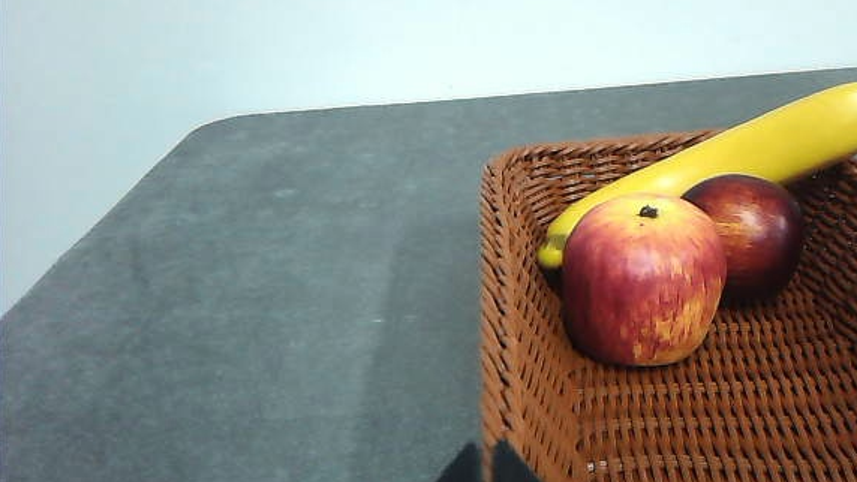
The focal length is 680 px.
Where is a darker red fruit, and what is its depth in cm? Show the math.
Pixel: (746, 231)
Edges: (733, 175), (776, 287)
Span in pixels = √((776 - 733)² + (287 - 175)²) = 120 px
Actual span ≈ 5.7 cm
Depth = focal length · actual span / span in pixels = 680 · 5.7 / 120 = 32.3 cm
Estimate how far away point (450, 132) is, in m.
0.62
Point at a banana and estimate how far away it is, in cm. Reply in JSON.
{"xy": [746, 148], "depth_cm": 35.3}
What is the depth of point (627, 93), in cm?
68.0
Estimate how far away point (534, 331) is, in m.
0.28
